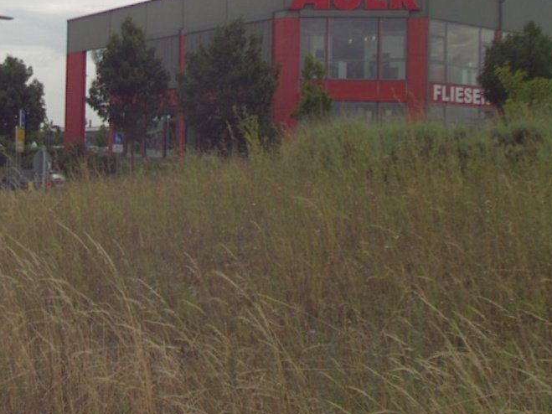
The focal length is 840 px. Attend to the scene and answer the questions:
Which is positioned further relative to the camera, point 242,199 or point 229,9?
point 229,9

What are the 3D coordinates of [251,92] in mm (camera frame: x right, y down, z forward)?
(-1145, -5145, 39691)

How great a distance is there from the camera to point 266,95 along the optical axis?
1577 inches

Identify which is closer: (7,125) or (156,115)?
(156,115)

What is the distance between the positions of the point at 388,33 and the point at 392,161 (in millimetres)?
50891

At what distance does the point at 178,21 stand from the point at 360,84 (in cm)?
1297

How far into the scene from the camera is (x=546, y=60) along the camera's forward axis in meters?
42.1

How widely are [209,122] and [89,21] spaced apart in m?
25.2

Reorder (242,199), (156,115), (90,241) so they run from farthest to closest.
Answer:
1. (156,115)
2. (242,199)
3. (90,241)

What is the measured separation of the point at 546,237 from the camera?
618cm

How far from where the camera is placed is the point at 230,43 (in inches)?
1660

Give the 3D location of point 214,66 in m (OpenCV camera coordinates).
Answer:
(-2.90, -6.49, 40.37)

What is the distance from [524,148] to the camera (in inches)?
380

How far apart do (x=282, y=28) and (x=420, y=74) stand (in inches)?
301

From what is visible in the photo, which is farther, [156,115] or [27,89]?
[27,89]

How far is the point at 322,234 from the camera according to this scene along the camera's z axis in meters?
7.17

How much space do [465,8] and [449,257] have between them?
46.5m

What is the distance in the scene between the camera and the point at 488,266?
20.9ft

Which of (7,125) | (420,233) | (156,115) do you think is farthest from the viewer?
(7,125)

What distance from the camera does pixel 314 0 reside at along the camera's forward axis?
155 ft

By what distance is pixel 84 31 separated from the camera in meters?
61.8

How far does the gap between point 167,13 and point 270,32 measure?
31.9 ft

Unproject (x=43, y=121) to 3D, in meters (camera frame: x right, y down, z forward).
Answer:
(-15.62, -5.45, 55.15)
